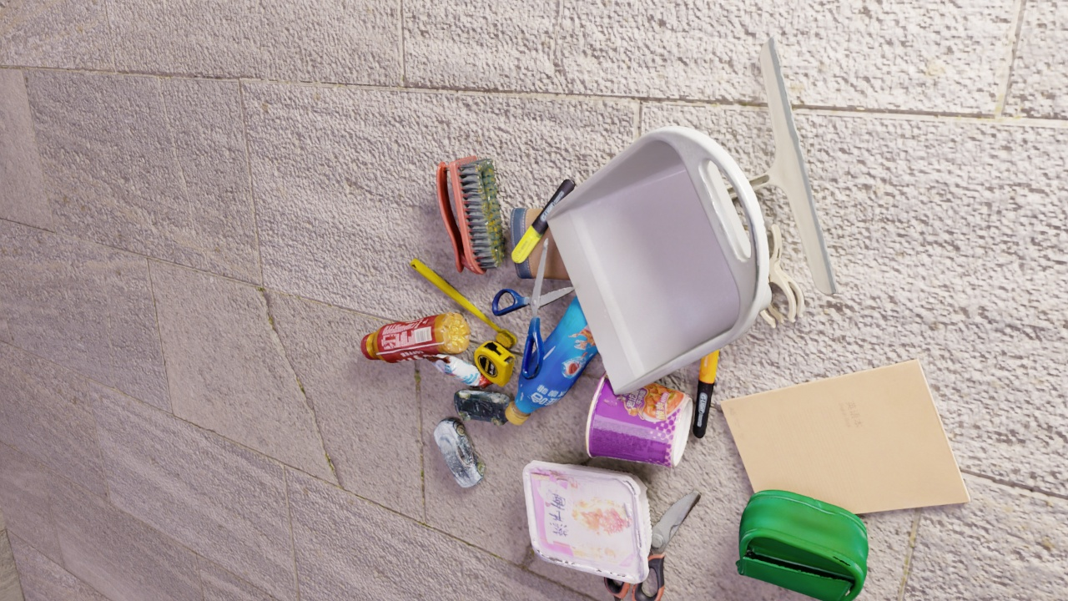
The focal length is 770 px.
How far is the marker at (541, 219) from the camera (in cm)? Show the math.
Opposite edges: (572, 180), (514, 262)
Real span across the view ≈ 11.6 cm
Span in the image = √((572 - 514)² + (262 - 180)²) = 100 px
Depth = focal length · real span / span in the image = 770 · 11.6 / 100 = 89.3 cm
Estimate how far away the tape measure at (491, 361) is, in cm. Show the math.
Opposite edges: (475, 349), (511, 375)
Real span across the view ≈ 5.9 cm
Span in the image = √((511 - 475)² + (375 - 349)²) = 44 px
Depth = focal length · real span / span in the image = 770 · 5.9 / 44 = 103.2 cm
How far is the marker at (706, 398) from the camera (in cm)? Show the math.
Opposite edges: (711, 352), (697, 438)
Real span across the view ≈ 9.7 cm
Span in the image = √((711 - 697)² + (438 - 352)²) = 87 px
Depth = focal length · real span / span in the image = 770 · 9.7 / 87 = 85.9 cm
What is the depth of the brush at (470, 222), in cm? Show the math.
Opposite edges: (462, 158), (479, 274)
Real span across the view ≈ 14.6 cm
Span in the image = √((479 - 462)² + (274 - 158)²) = 117 px
Depth = focal length · real span / span in the image = 770 · 14.6 / 117 = 96.1 cm
